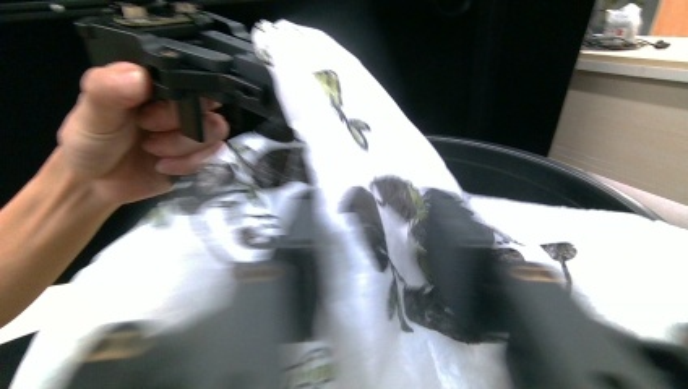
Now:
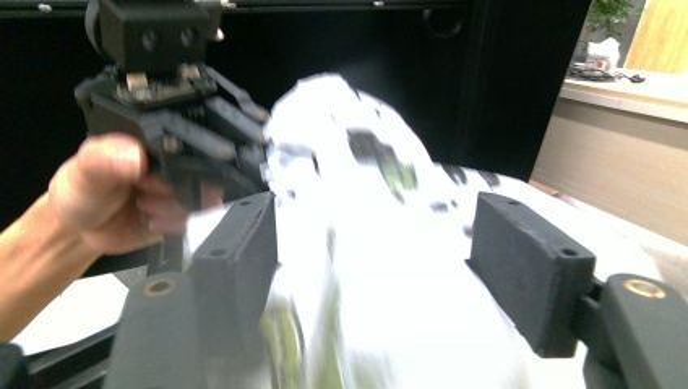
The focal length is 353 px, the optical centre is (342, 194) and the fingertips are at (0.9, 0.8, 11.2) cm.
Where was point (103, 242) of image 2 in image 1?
[114, 191]
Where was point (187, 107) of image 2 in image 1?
[183, 39]
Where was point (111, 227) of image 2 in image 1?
[120, 174]
